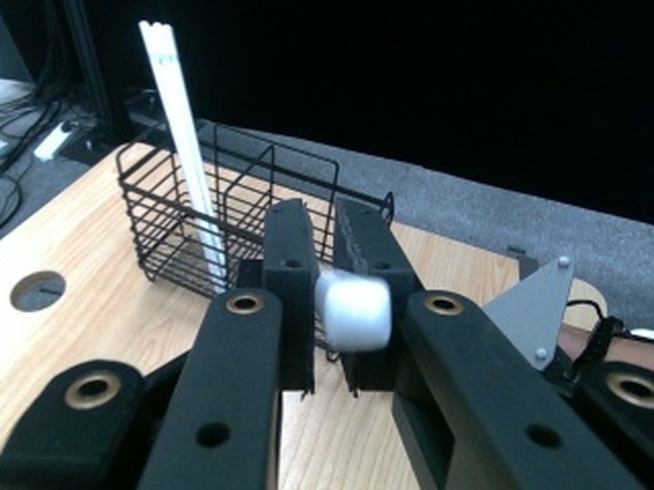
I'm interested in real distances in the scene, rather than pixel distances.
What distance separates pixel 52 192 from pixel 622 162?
1666 millimetres

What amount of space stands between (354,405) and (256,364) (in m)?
0.324

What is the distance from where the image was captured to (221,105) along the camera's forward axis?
1368 mm

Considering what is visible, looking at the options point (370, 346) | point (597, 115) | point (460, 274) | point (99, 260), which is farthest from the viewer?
point (597, 115)

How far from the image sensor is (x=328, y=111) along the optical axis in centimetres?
127.3

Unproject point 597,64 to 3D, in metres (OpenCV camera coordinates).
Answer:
(0.594, -0.400, 1.025)

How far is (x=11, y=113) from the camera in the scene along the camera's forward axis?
1686 mm

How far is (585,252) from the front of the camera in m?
1.481

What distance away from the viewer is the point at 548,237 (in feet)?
4.948

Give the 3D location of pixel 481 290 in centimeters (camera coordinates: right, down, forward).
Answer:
(15.6, 4.7, 46.6)

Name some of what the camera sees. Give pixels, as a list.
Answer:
- basket (195, 219)

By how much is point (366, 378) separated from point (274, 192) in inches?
18.15

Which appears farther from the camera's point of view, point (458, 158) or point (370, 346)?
point (458, 158)

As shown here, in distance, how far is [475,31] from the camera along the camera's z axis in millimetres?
1034

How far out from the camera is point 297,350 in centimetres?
8.7

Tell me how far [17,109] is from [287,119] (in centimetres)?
122.6

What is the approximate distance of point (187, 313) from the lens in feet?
1.325

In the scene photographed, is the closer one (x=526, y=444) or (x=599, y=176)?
(x=526, y=444)
